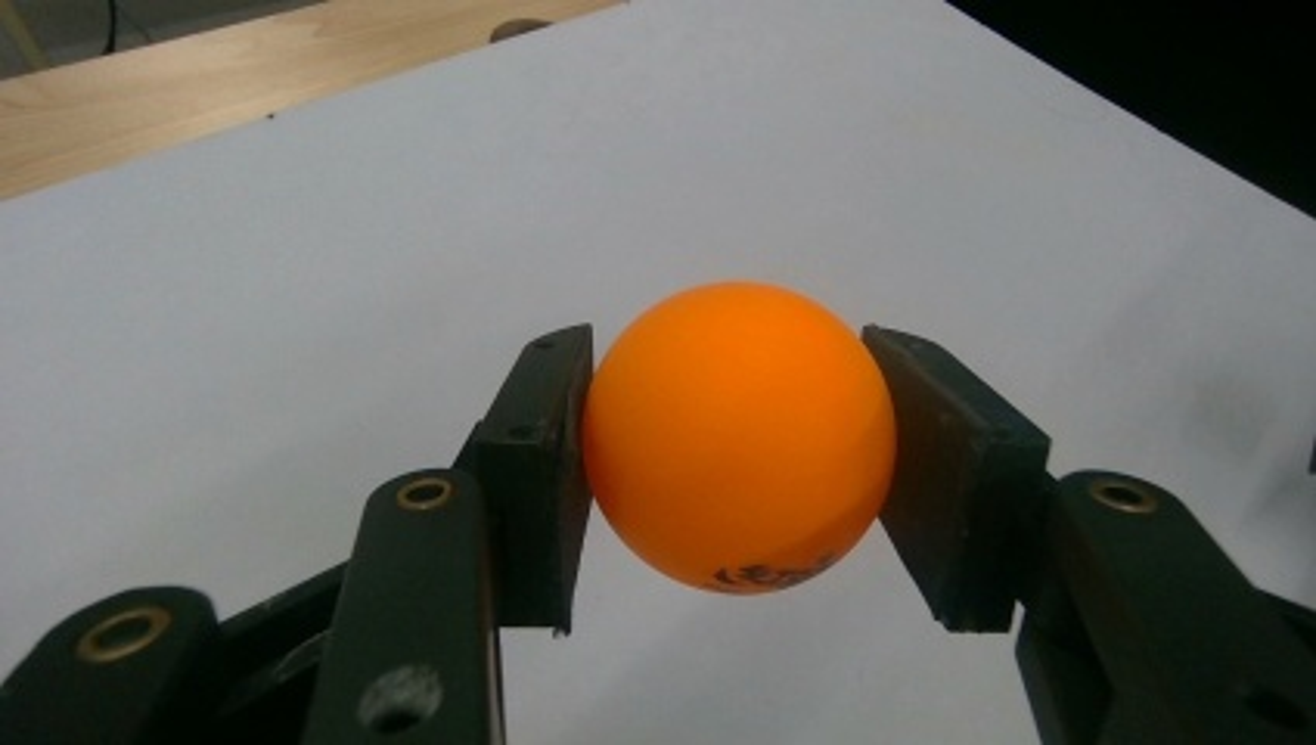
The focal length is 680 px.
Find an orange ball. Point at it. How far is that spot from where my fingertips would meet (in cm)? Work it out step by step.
Where the fingertips would meet: pixel (718, 384), depth ≈ 11.2 cm
Orange ball: pixel (737, 433), depth ≈ 7.9 cm
Forward = object depth - fingertip depth = 7.9 - 11.2 = -3.3 cm
Right of the fingertips ≈ -0.1 cm
Down from the fingertips ≈ 0.5 cm
Distance = sqrt(forward^2 + right^2 + down^2) = sqrt((-3.3)^2 + (-0.1)^2 + 0.5^2) = 3.3 cm
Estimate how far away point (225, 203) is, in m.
0.249
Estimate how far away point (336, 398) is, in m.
0.212
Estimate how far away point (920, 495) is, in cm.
8.6
